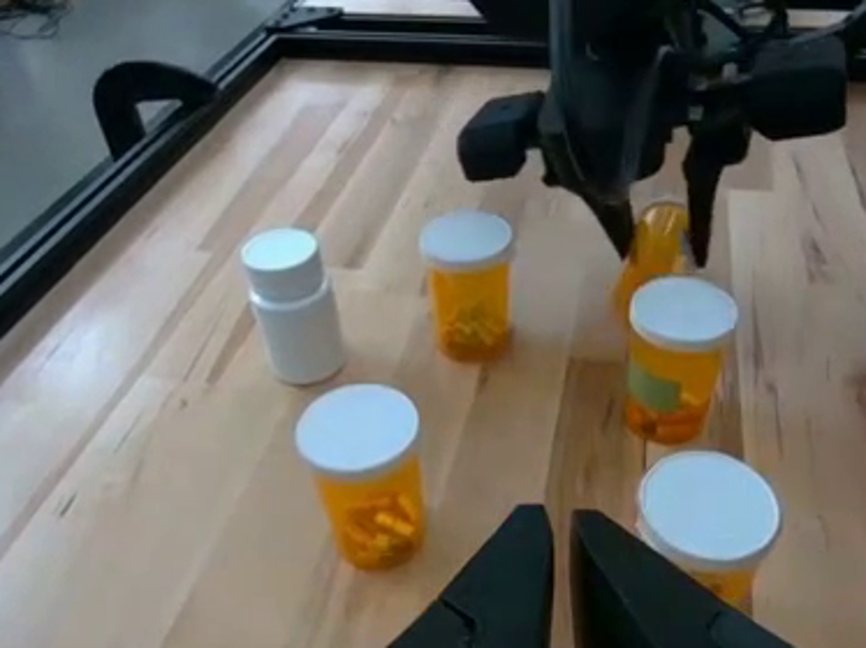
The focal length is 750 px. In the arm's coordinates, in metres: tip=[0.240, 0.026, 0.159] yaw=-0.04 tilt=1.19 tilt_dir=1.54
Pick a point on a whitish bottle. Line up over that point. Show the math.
Whitish bottle: pixel (297, 302)
Going straight down, the gripper lands: below the image
Offset right in the image ≈ -0.109 m
Offset up in the image ≈ 0.232 m
Image right, in the arm's axes = (cos(yaw), sin(yaw)) = (cos(-0.04), sin(-0.04)) = (0.999, -0.040)
Image up, in the arm's axes = (-sin(yaw), cos(yaw)) = (0.040, 0.999)
Move = offset right * image right + offset up * image up = -0.109 * (0.999, -0.040) + 0.232 * (0.040, 0.999) = (-0.100, 0.236) m
New position = tip + move = (0.240, 0.026) + (-0.100, 0.236) = (0.140, 0.262) m
Distance to move = sqrt((-0.100)^2 + 0.236^2) = 0.256 m
Lined up already (within 0.02 m)? 0.256 >= 0.02, so no
